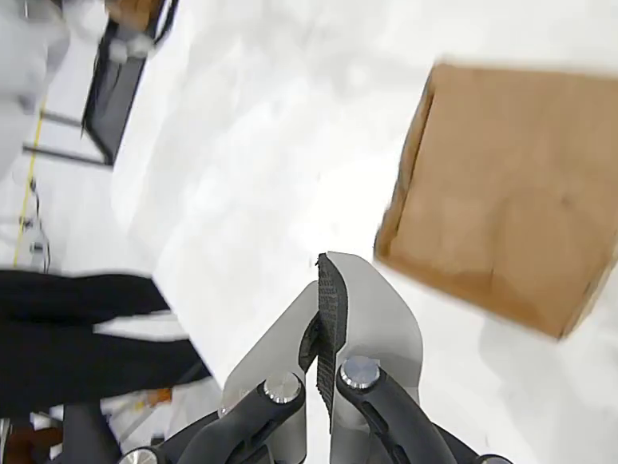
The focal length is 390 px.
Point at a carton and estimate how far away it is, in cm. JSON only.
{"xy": [532, 191], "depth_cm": 12.9}
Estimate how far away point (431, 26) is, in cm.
22.7
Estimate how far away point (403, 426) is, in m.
0.07
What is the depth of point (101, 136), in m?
1.23
